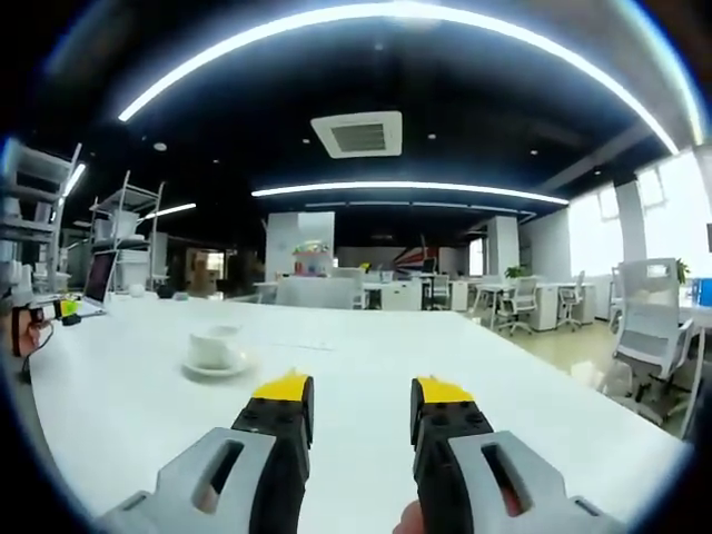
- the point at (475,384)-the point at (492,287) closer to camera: The point at (475,384).
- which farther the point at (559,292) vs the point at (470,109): The point at (559,292).
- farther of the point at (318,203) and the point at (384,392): The point at (318,203).
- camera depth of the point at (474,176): 11 ft.
